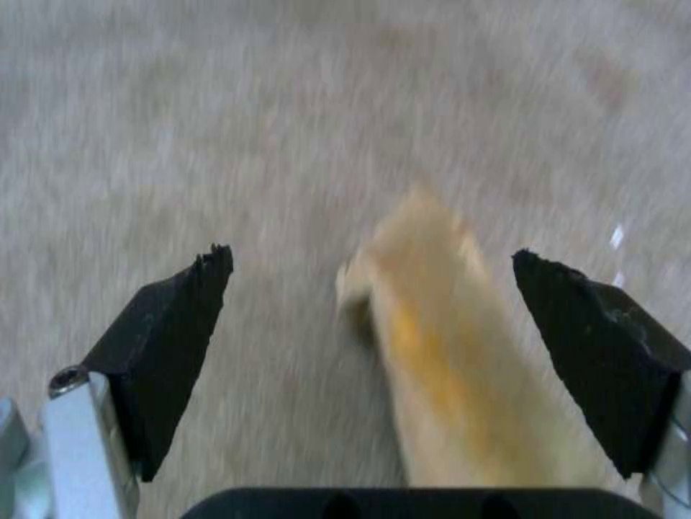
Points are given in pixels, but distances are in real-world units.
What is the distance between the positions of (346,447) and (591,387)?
0.410 ft

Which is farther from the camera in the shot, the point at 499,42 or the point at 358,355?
the point at 499,42

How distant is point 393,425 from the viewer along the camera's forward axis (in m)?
0.20

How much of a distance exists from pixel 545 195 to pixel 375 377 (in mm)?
198

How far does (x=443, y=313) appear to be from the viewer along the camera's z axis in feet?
0.74

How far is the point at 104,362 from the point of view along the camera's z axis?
7.4 cm

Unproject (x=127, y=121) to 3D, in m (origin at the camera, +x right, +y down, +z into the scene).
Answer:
(-0.160, -0.076, 0.252)

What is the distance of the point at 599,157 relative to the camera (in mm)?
331

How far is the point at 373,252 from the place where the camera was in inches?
9.35

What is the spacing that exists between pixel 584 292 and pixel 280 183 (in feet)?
0.66

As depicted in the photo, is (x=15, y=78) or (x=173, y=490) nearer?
(x=173, y=490)

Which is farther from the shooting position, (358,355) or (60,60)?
(60,60)

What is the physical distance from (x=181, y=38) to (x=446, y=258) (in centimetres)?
26.2

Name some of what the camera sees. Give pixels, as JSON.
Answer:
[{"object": "tan paper scrap", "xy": [447, 360]}]

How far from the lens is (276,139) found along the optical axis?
27.0cm

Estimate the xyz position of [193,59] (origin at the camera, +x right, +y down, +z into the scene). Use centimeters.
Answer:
(-12.9, -12.7, 29.3)

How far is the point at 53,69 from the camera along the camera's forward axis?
260mm

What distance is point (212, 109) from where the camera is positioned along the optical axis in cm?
27.2
